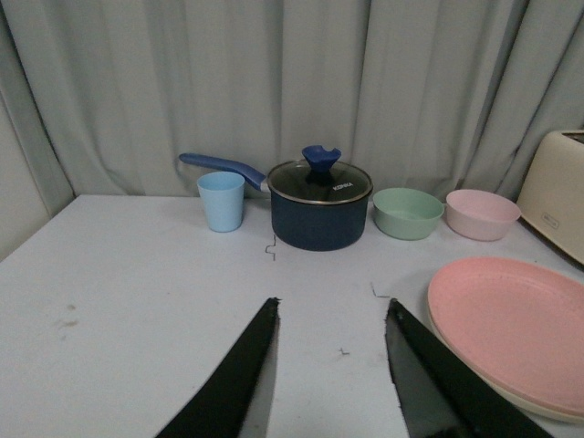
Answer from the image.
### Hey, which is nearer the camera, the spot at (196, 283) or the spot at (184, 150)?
The spot at (196, 283).

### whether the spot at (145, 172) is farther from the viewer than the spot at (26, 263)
Yes.

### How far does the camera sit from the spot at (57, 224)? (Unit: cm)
63.6cm.

